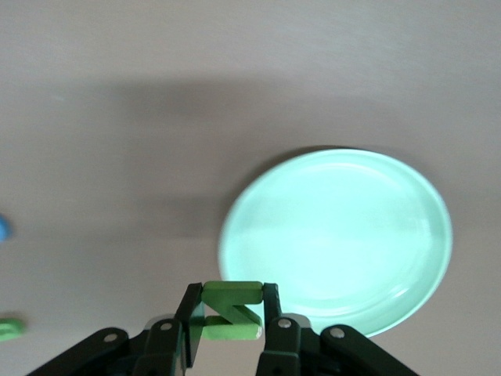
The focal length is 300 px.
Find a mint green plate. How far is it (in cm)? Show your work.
Location: (347, 227)
Edge pixels: (249, 184), (434, 290)
Span in pixels = √((434 − 249)² + (290 − 184)²) = 213 px
Real span ≈ 19.0 cm
Depth = focal length × real span / span in pixels = 300 × 19.0 / 213 = 26.8 cm
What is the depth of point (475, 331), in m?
0.312
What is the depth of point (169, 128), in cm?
25.2
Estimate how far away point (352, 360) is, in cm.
9.4
